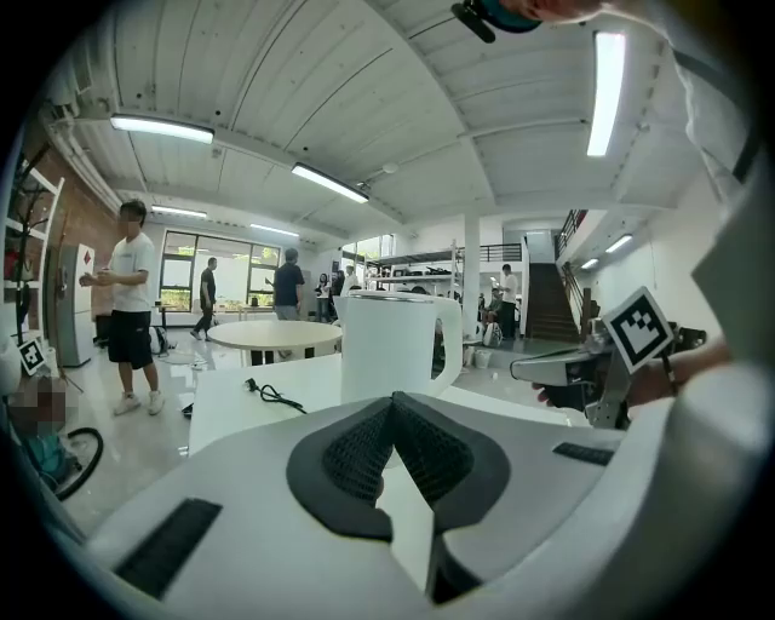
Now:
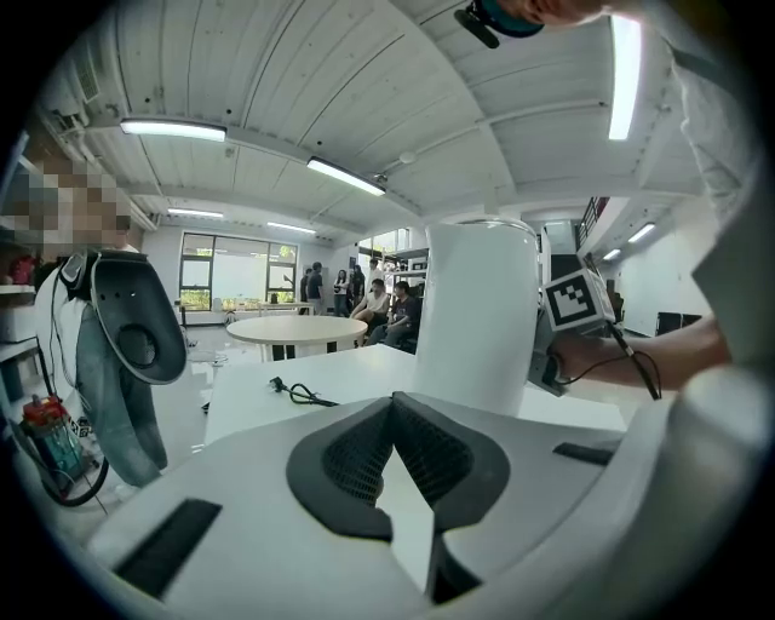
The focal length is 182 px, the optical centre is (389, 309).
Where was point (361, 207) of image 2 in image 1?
[345, 213]
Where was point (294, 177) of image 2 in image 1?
[279, 181]
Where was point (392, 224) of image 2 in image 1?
[376, 230]
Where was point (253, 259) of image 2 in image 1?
[235, 260]
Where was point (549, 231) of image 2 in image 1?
[529, 241]
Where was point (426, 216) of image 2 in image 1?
[409, 223]
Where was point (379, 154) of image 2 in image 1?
[364, 163]
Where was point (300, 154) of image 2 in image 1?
[286, 159]
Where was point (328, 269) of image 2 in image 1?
[310, 272]
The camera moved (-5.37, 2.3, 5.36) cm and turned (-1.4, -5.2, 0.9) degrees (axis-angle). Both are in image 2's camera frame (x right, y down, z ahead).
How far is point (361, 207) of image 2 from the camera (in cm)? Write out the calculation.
Match in image 1: (345, 213)
Lens distortion: too large to triangulate
Depth ≈ 347.1 cm
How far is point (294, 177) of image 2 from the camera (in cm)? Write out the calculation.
Match in image 1: (279, 181)
Lens distortion: too large to triangulate
Depth ≈ 230.9 cm
